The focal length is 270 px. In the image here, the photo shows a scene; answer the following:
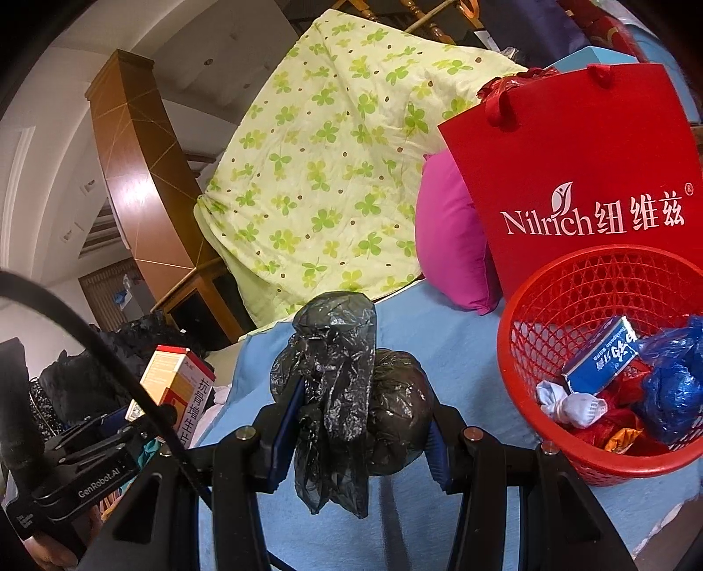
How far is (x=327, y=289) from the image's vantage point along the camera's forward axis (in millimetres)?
1005

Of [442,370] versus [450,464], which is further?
[442,370]

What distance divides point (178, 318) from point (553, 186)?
4.831ft

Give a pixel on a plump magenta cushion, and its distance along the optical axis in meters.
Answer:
(448, 237), 0.480 meters

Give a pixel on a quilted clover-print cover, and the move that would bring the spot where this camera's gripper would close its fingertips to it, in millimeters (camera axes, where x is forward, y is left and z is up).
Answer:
(334, 154), offset (855, 88, 677)

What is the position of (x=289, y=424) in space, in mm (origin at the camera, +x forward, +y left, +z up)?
(84, 22, -39)

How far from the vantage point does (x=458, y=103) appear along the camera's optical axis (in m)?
0.473

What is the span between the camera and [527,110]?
6.60 inches

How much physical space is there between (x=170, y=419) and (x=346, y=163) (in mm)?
1080

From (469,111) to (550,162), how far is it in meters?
0.108

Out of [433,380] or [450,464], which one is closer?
[450,464]

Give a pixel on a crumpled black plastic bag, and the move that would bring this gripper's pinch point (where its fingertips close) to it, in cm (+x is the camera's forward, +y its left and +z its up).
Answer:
(347, 387), offset (-3.7, 0.4, 0.9)

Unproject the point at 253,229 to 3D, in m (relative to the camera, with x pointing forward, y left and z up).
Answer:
(1.119, 0.461, 0.361)

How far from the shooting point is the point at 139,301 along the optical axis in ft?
11.245

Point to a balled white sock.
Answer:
[576, 406]

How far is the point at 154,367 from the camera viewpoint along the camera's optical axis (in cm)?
18.4

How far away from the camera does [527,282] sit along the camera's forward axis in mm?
220

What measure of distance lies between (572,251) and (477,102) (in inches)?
16.41

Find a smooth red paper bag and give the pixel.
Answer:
[580,154]

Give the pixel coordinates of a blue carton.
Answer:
[602, 358]

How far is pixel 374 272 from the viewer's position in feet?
3.190

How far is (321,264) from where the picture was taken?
42.07 inches

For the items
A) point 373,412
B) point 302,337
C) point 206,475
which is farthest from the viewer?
point 302,337
